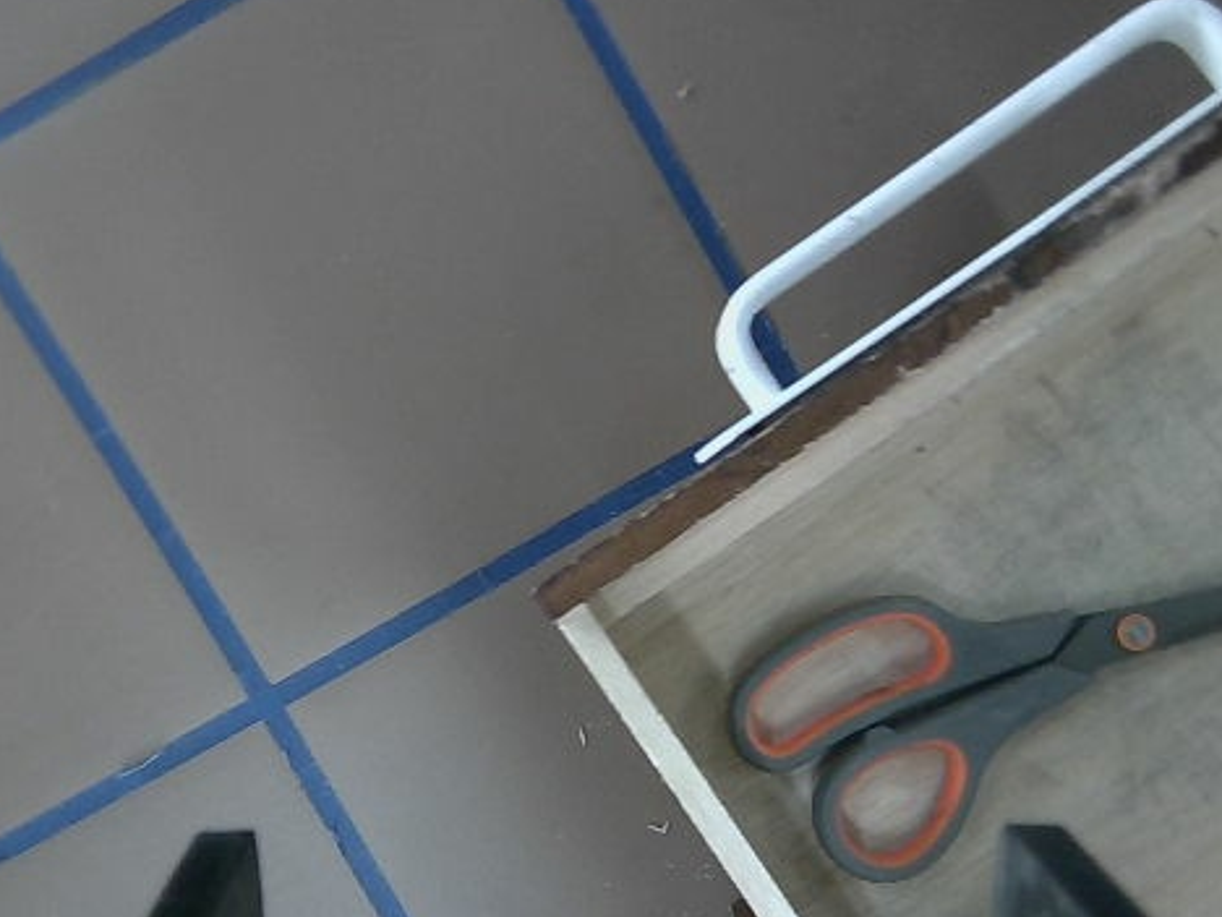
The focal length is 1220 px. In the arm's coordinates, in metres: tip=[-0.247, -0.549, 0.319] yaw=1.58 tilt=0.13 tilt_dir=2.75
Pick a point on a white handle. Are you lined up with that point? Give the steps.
White handle: pixel (1184, 22)
Where the gripper would land: (568, 642)
Error right in the image: about 0.168 m
Error up in the image: about 0.160 m
Image right, in the arm's axes = (cos(yaw), sin(yaw)) = (cos(1.58), sin(1.58)) = (-0.009, 1.000)
Image up, in the arm's axes = (-sin(yaw), cos(yaw)) = (-1.000, -0.009)
Move = error right * image right + error up * image up = 0.168 * (-0.009, 1.000) + 0.160 * (-1.000, -0.009) = (-0.162, 0.167) m
Goal = tip + move = (-0.247, -0.549) + (-0.162, 0.167) = (-0.409, -0.382) m
Length of the move = sqrt((-0.162)^2 + 0.167^2) = 0.233 m
Lined up (within 0.02 m)? 0.233 >= 0.02, so no
